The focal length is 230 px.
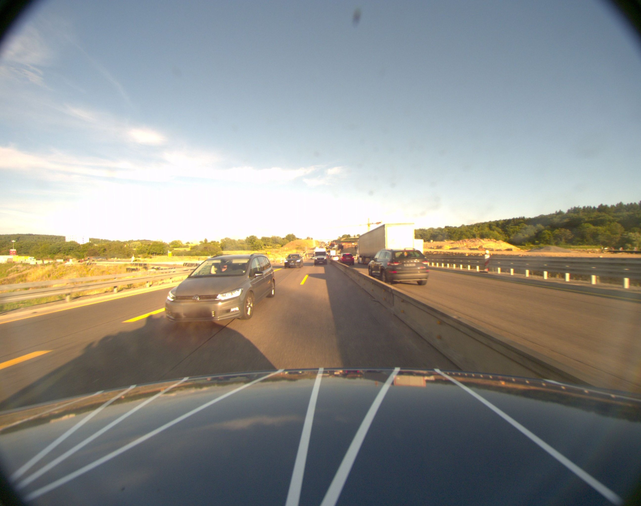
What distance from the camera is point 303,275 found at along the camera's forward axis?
1760 cm

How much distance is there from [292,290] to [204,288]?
5617 millimetres

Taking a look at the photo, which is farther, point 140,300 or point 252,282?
point 140,300

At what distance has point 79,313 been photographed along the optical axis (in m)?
7.48

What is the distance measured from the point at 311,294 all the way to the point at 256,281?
3361 millimetres

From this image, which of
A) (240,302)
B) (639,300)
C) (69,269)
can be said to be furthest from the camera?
(69,269)

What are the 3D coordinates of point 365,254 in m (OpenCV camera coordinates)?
(5.59, -0.14, 28.59)

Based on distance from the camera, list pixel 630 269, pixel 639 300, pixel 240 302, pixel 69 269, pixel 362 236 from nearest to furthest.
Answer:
1. pixel 240 302
2. pixel 639 300
3. pixel 630 269
4. pixel 362 236
5. pixel 69 269

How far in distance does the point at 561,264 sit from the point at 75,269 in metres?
94.4

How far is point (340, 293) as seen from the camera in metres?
9.23

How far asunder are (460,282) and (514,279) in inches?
127

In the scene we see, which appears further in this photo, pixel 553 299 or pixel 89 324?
pixel 553 299

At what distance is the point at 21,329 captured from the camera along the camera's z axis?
19.3 feet

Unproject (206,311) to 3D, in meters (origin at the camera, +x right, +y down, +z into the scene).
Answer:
(-2.40, 1.15, 4.68)

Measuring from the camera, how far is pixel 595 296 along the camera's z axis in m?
7.30

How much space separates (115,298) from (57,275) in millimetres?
83284

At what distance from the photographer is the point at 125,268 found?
178ft

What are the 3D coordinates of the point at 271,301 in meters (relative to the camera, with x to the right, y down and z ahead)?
(-1.78, 1.65, 8.03)

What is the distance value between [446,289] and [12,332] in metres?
12.0

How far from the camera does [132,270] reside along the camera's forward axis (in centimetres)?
4753

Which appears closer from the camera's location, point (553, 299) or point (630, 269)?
point (553, 299)

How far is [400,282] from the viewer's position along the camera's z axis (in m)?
7.59

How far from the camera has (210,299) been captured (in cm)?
473
